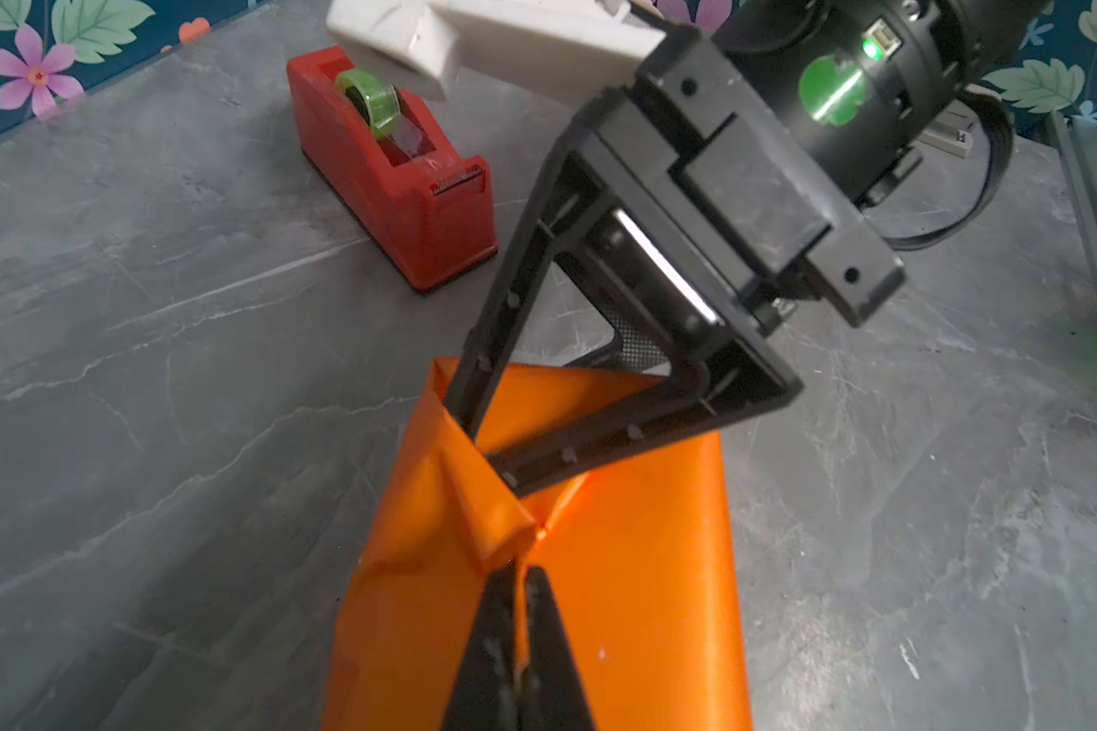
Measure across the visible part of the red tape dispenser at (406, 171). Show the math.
Actual size ~ 16.0 cm
Edges: (311, 53), (480, 262)
Apparent size = sqrt((480 - 311)**2 + (262 - 53)**2) = 269 px
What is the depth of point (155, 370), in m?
0.276
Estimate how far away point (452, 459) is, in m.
0.118
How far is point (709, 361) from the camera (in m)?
0.109
